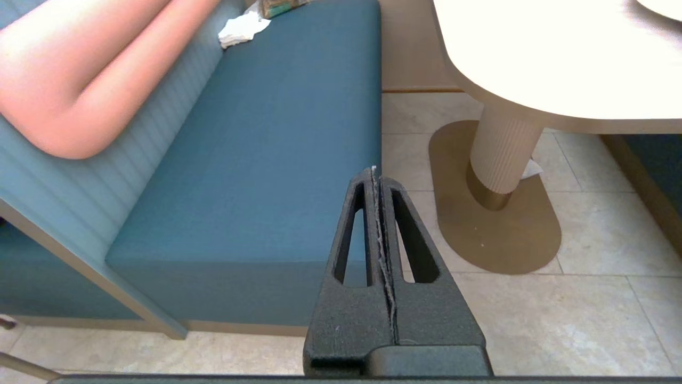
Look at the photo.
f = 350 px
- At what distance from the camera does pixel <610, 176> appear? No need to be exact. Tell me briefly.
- 122 centimetres or so.
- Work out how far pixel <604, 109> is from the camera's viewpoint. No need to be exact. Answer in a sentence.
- I'd estimate 36 centimetres.
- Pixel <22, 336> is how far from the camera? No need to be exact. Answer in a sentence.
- That's 103 centimetres.
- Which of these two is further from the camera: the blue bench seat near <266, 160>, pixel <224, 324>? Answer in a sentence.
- Pixel <224, 324> is more distant.
